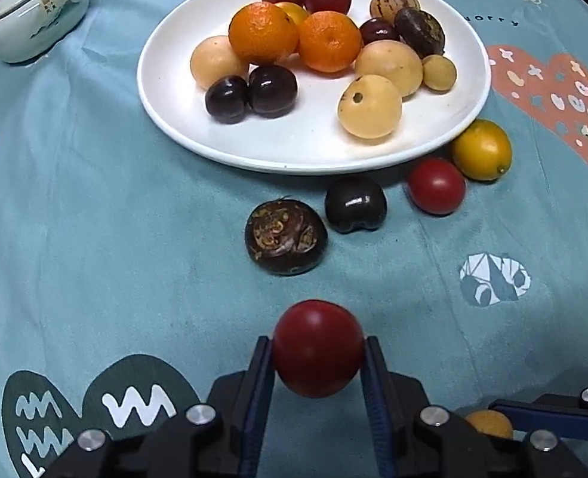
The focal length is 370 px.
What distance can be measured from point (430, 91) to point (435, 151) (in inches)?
2.01

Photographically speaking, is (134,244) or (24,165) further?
(24,165)

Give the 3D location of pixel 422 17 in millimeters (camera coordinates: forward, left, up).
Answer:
(220, -90, 162)

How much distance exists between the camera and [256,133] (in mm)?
223

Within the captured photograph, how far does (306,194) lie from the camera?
20.7 cm

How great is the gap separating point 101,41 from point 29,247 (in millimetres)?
226

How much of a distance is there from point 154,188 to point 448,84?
0.674ft

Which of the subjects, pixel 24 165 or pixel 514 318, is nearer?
pixel 514 318

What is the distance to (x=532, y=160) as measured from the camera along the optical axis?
0.217 m

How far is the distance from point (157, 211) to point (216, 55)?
11.0 cm

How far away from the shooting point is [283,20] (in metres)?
0.204

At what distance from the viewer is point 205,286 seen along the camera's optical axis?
0.189 meters

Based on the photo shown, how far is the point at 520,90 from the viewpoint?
24.3 centimetres

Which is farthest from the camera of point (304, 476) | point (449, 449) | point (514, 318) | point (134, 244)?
point (134, 244)

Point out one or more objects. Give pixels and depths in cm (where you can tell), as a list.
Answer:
- dark brown water chestnut (286, 236)
- red cherry tomato (317, 346): 10.6 cm
- yellow-orange fruit (482, 150): 18.7 cm
- white plate (309, 149): 21.6 cm
- lidded pale ceramic jar (37, 11)
- dark cherry (356, 204): 18.5 cm

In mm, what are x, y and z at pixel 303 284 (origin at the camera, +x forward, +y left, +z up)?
(188, -5, -23)

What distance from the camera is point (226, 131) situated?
8.83 inches

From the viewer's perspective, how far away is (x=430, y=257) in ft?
0.625
